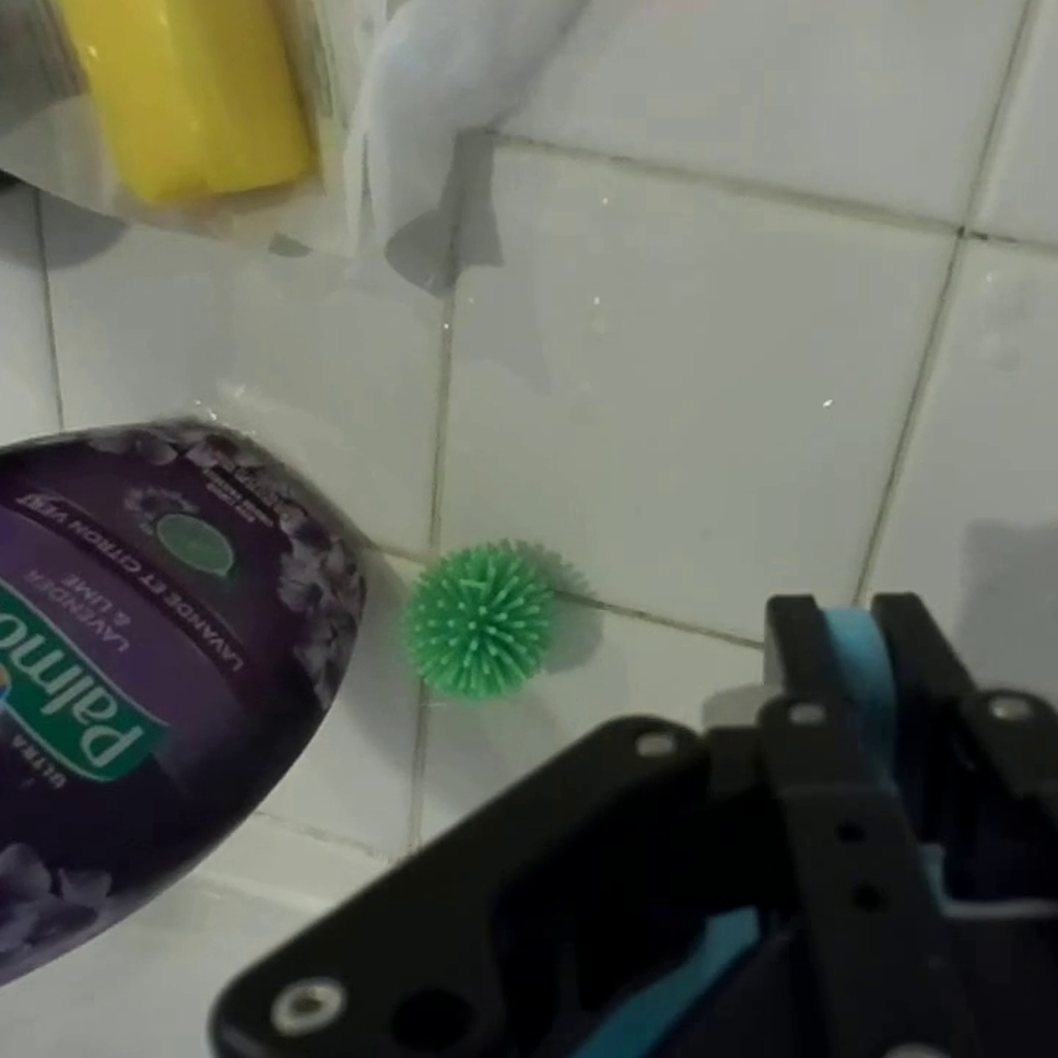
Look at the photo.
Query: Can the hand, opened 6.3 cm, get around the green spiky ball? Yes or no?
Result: Yes.
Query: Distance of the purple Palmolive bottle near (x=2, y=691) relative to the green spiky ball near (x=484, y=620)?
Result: Approximately 10.1 cm.
